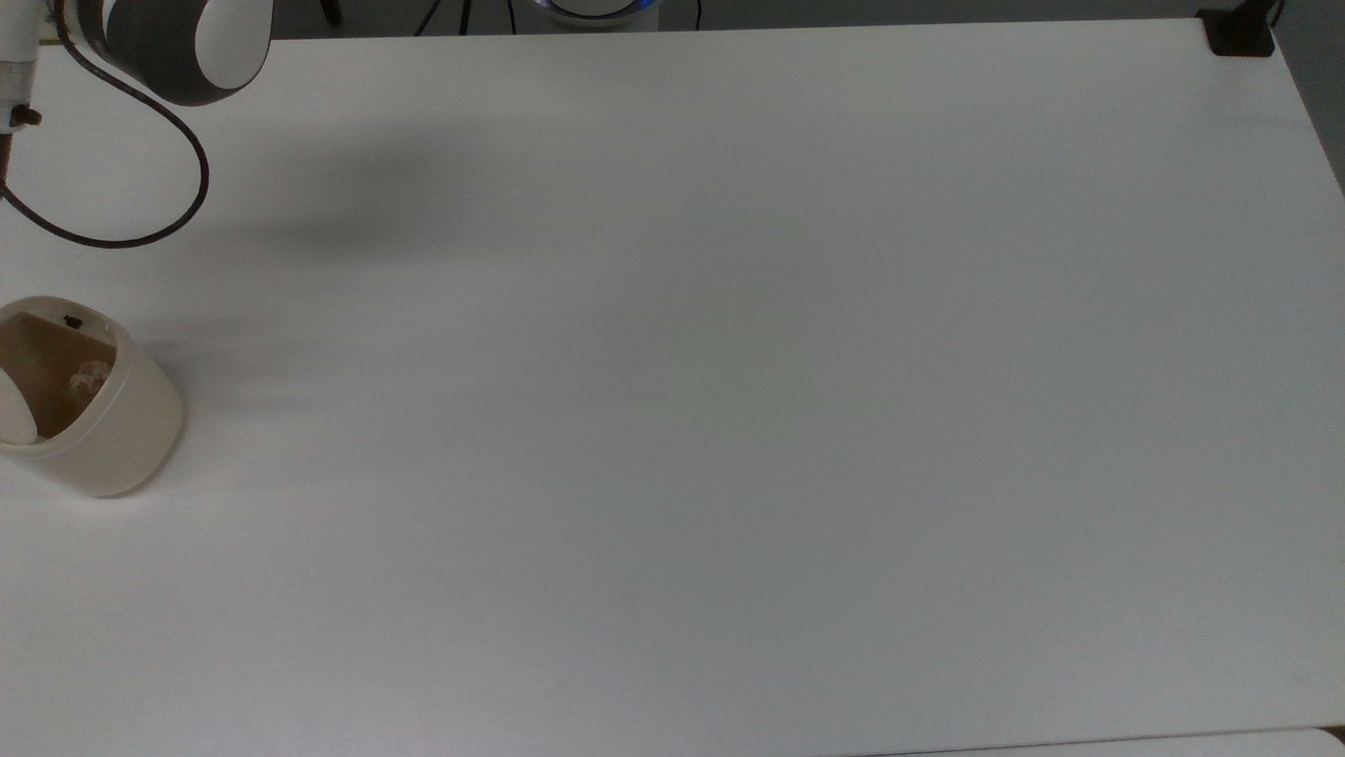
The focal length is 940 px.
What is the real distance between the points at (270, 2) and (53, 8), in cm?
13.1
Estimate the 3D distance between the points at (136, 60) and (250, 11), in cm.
7.6
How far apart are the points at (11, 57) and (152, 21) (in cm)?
8.7
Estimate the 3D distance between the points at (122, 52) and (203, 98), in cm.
5.1
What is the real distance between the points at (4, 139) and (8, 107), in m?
0.044
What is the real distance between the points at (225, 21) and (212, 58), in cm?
2.4
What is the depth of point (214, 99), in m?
0.633
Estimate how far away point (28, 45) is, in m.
0.577
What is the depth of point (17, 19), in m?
0.561
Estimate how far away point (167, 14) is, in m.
0.571
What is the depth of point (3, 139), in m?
0.613
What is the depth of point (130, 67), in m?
0.600
